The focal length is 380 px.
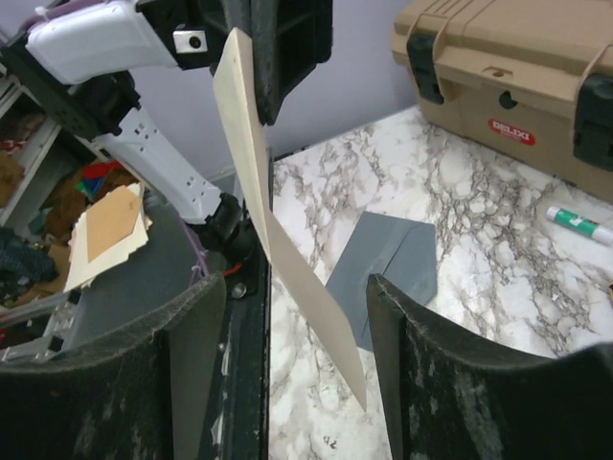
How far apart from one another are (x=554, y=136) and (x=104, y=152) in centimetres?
285.5

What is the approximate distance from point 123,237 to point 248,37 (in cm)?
88.4

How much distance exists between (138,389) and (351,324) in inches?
20.05

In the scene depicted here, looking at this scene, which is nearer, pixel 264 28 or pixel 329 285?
pixel 264 28

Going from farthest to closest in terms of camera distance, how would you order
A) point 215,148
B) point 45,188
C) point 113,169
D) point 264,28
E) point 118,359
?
1. point 45,188
2. point 113,169
3. point 215,148
4. point 264,28
5. point 118,359

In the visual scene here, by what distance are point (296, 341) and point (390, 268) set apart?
18.3 centimetres

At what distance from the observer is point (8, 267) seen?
184.3 cm

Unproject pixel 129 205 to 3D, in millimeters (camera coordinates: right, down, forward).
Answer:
(-470, -71, 978)

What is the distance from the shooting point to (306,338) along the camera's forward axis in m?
0.575

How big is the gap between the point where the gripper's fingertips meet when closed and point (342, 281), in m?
0.462

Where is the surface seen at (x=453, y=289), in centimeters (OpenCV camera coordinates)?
(19.9, 7.9, 51.8)

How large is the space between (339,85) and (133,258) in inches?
24.09

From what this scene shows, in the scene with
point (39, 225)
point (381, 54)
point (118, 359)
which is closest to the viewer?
point (118, 359)

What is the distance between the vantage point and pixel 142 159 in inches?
19.84

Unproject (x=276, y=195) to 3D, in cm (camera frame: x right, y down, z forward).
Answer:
(-7.0, -8.0, 80.0)

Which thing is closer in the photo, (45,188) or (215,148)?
(215,148)

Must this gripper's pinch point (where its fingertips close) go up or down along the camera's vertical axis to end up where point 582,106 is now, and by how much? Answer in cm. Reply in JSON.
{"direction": "up", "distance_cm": 15.0}

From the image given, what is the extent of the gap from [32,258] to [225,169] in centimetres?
158.6

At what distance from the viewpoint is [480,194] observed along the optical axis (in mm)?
587

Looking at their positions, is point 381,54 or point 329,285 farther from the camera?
point 381,54

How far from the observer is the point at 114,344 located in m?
0.081

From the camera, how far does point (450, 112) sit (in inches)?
24.78

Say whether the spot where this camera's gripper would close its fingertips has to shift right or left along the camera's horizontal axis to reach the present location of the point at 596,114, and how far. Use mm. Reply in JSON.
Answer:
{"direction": "right", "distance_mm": 299}

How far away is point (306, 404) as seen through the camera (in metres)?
0.516

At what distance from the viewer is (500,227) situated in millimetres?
541

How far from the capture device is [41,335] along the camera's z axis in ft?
2.957

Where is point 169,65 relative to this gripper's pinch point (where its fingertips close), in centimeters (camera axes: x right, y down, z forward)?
(-11.6, -16.5, 17.5)
